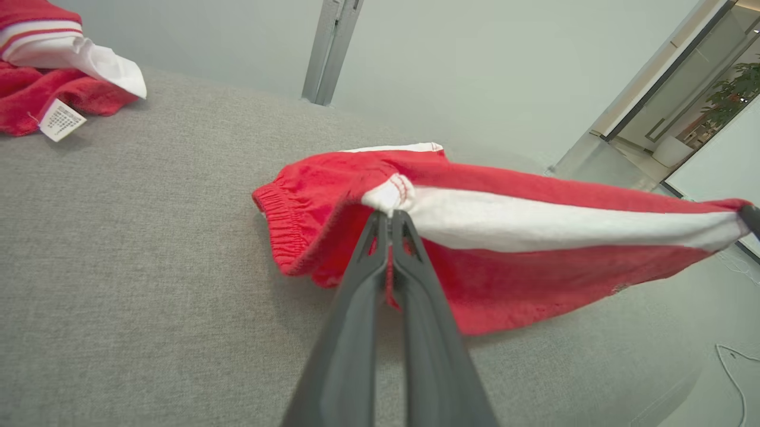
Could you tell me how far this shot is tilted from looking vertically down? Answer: 49°
